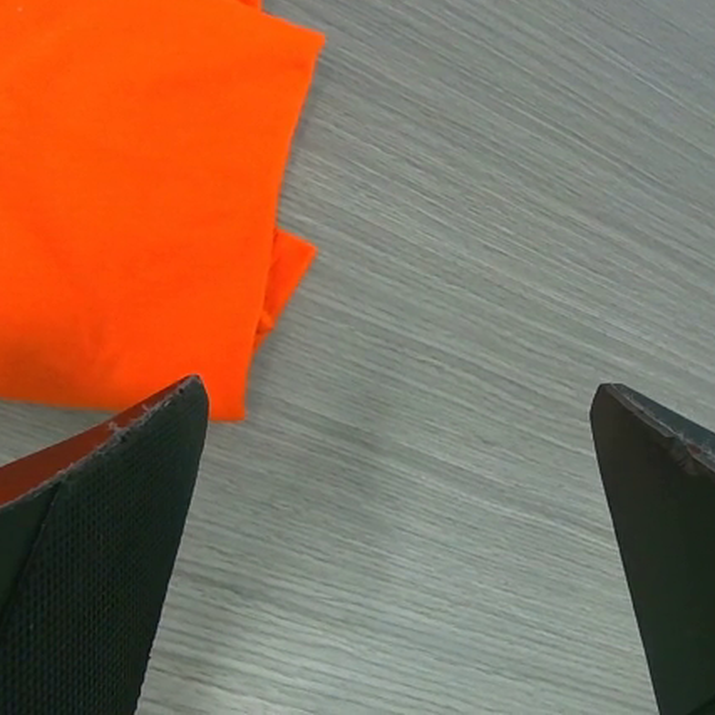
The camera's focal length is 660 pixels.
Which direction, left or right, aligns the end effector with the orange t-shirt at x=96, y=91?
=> Left.
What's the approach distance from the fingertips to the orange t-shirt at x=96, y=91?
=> The orange t-shirt at x=96, y=91 is 13.3 centimetres ahead.
